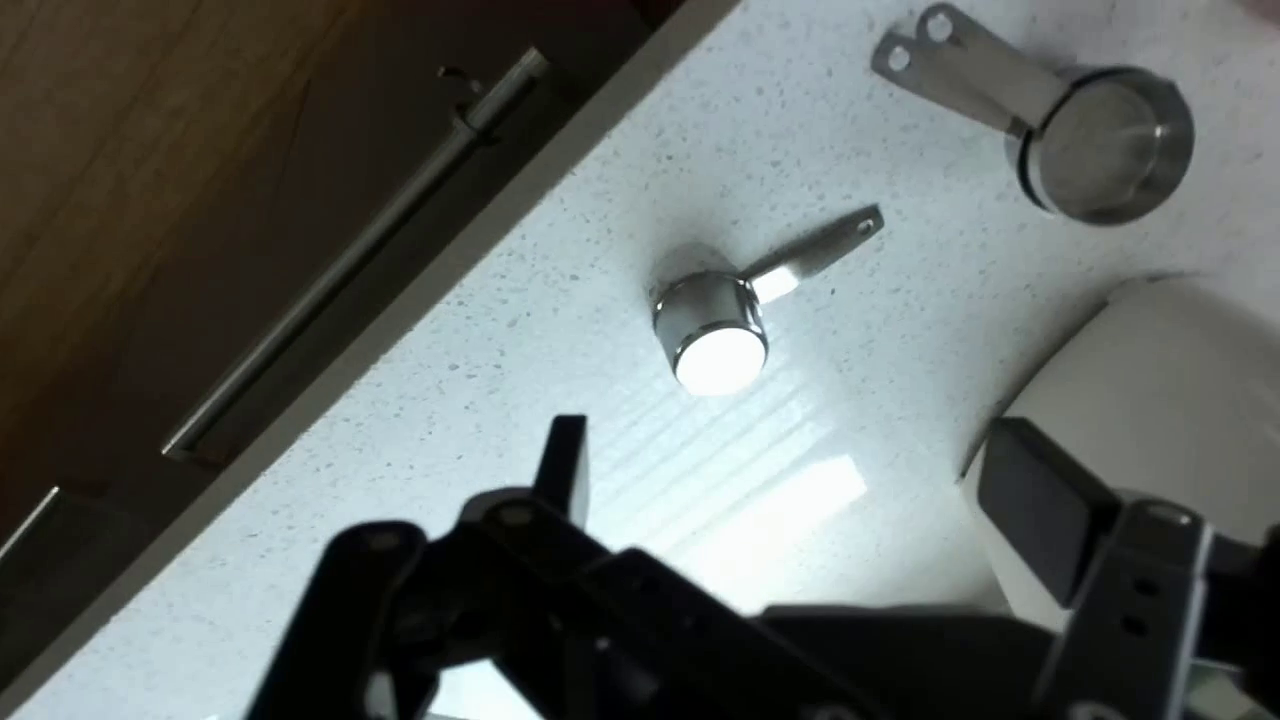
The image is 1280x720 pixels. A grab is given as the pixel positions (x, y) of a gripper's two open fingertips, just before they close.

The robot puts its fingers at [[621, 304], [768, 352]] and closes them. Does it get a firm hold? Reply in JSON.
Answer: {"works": true}

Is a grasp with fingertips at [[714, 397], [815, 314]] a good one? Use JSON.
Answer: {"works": false, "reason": "misses"}

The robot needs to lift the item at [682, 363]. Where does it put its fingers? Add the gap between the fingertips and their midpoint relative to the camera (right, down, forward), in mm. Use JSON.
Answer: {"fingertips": [[640, 349], [777, 286]], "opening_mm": 72, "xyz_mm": [31, -21, 354]}

